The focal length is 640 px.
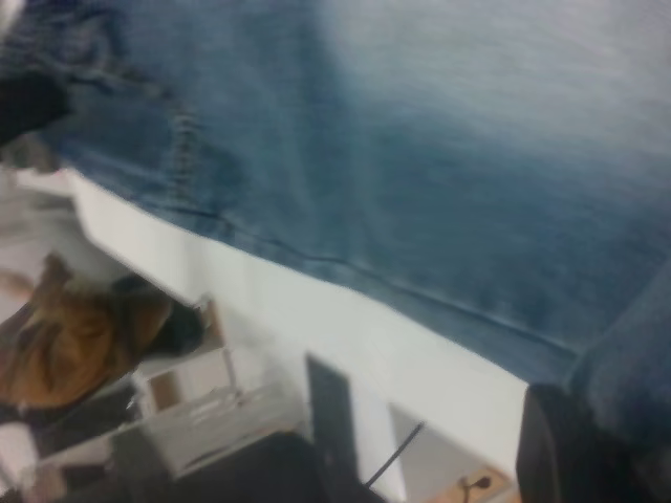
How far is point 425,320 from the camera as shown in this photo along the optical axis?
25.5 cm

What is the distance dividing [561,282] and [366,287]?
10.2 cm

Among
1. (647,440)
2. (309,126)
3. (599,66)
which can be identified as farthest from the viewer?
(309,126)

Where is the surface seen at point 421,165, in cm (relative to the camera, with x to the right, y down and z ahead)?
(3.3, -3.3, 23.0)

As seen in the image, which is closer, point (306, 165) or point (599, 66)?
point (599, 66)

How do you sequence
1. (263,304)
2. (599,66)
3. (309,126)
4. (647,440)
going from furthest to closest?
(263,304) → (309,126) → (599,66) → (647,440)

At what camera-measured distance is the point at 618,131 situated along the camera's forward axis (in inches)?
6.65

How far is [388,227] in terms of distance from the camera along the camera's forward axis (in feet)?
0.837

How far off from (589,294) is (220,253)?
311 millimetres

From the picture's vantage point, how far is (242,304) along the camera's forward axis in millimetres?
452

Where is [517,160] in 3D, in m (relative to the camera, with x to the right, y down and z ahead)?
(0.057, -0.029, 0.195)

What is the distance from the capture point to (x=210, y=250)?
1.557 ft

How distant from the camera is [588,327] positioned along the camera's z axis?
0.188m

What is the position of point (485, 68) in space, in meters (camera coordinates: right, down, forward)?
(0.048, -0.058, 0.199)

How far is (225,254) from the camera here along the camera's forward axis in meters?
0.448

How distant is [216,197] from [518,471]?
0.259 meters

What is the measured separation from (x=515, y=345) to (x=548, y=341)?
14mm

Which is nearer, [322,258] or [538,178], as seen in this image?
[538,178]

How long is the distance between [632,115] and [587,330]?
2.46 inches

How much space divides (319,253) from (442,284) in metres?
0.081

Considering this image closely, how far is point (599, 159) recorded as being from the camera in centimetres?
17.4

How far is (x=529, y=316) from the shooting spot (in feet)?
0.677

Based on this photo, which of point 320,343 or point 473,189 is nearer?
point 473,189
